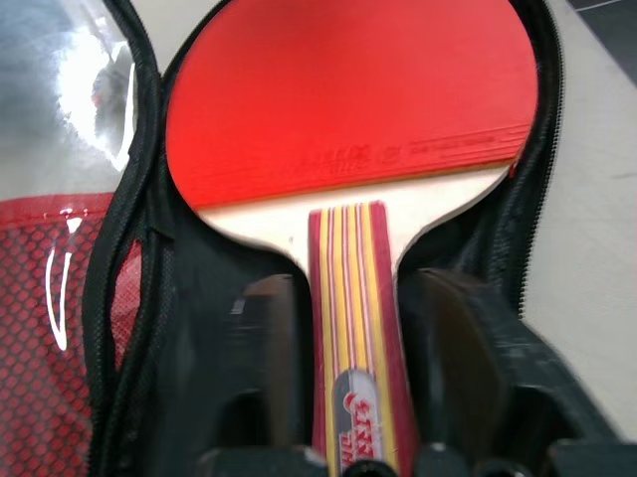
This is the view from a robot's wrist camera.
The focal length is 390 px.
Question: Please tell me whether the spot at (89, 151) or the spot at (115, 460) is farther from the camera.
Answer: the spot at (89, 151)

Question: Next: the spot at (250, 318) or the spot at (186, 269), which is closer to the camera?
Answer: the spot at (250, 318)

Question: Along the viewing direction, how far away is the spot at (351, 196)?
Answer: 12.3 centimeters

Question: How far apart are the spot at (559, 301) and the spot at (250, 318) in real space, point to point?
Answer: 9.4 centimeters

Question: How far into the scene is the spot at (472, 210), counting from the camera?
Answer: 11.7 centimeters

